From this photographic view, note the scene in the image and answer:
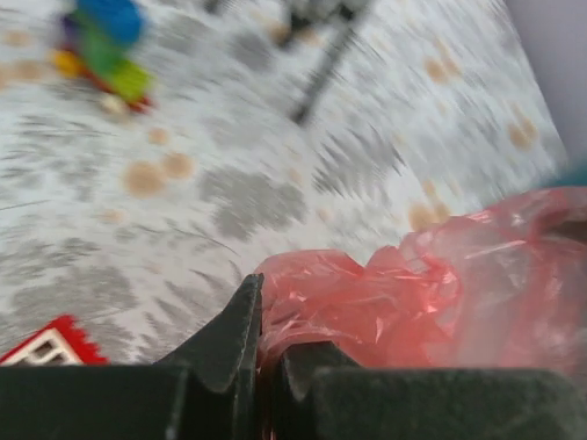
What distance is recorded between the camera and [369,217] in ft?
1.93

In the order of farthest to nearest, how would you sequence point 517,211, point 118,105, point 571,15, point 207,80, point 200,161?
point 571,15, point 207,80, point 200,161, point 118,105, point 517,211

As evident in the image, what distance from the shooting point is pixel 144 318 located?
17.05 inches

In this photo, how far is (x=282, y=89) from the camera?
589mm

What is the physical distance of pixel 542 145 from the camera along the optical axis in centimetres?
79.2

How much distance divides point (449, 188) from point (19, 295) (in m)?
0.56

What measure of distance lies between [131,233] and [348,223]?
10.26 inches

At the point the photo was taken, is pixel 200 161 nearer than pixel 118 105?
No

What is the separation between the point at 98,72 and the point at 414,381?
1.607 feet

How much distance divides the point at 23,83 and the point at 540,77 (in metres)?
0.87

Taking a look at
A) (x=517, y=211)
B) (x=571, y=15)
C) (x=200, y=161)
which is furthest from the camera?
(x=571, y=15)

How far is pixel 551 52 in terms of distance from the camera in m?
0.86

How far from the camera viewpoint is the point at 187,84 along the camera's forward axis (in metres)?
0.53

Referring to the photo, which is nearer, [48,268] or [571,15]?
[48,268]

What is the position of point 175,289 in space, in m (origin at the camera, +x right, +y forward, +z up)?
(-0.120, 0.455, -0.071)

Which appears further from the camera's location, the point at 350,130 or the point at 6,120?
the point at 350,130

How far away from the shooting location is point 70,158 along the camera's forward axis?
1.469 feet

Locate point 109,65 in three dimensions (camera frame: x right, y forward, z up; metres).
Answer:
(-0.177, 0.430, 0.148)

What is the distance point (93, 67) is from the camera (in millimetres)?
446

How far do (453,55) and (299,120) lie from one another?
0.34m

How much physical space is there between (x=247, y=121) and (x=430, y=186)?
0.28m

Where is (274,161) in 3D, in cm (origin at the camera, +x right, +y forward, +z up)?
(-2.3, 55.1, 7.0)

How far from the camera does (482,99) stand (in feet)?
2.49
